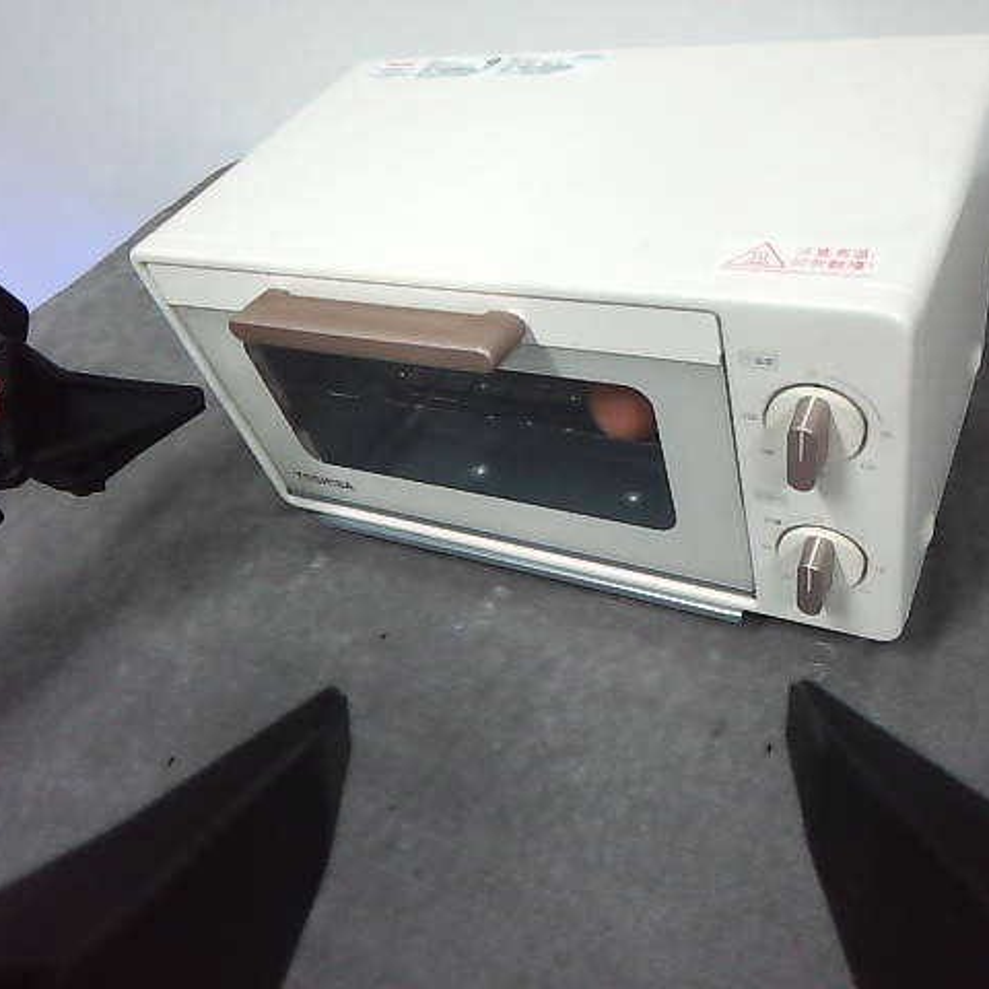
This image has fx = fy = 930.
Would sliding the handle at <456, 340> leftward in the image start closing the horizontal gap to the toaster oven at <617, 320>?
no

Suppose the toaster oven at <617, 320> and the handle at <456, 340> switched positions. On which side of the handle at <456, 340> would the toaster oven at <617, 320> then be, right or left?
left

